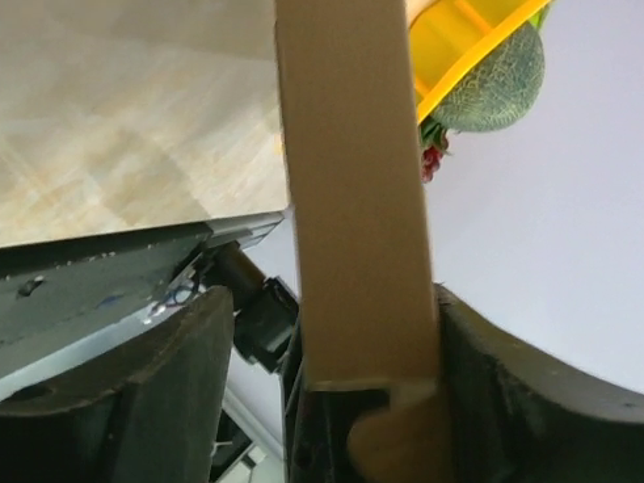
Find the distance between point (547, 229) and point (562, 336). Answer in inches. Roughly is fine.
approximately 7 in
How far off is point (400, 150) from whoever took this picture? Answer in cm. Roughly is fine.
approximately 11 cm
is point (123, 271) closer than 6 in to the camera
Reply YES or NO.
NO
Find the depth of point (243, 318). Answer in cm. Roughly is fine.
approximately 57 cm
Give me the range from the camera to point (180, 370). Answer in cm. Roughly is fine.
approximately 9 cm
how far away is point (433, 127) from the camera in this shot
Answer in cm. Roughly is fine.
approximately 57 cm
